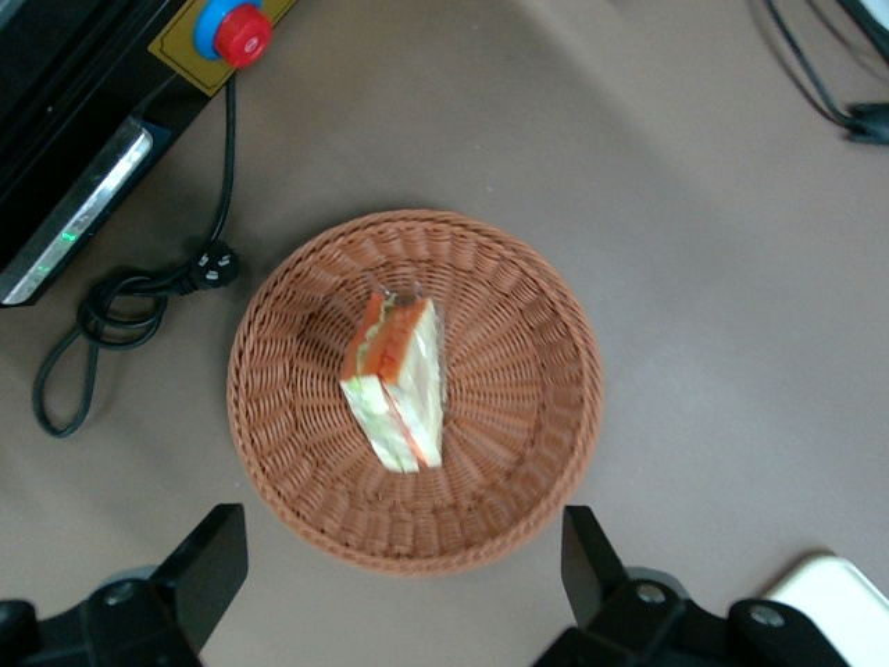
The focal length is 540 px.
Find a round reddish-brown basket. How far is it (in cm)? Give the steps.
Pixel: (513, 417)
Endpoints: (227, 392), (602, 392)
Size in the image = 602 − 227 = 375 px
True size ≈ 29.3 cm
Distance = focal length × true size / size in the image = 540 × 29.3 / 375 = 42.2 cm
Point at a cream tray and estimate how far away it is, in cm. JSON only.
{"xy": [836, 600], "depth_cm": 51.1}
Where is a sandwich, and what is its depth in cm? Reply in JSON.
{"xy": [395, 384], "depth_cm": 34.1}
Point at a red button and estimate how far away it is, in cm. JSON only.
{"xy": [241, 32], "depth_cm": 35.5}
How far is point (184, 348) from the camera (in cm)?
46.4
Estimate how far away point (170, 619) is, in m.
0.100
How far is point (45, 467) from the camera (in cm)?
47.5
